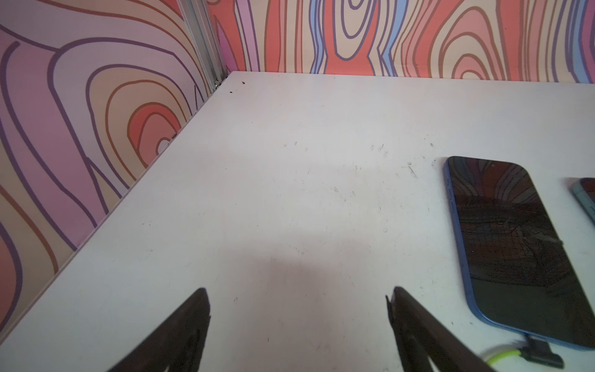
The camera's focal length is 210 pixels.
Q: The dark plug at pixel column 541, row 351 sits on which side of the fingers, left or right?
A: right
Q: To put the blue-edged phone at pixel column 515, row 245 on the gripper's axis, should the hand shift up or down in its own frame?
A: down
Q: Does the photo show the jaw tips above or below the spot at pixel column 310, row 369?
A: above
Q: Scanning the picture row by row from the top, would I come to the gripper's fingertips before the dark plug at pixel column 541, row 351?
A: yes
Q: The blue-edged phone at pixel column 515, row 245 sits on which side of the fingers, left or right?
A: right
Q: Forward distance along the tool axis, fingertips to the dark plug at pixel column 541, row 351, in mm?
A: about 7 millimeters
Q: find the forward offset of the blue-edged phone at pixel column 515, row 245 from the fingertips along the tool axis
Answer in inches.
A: about 2.5 inches
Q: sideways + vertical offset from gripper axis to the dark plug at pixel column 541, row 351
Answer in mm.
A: right 149 millimeters, then down 55 millimeters
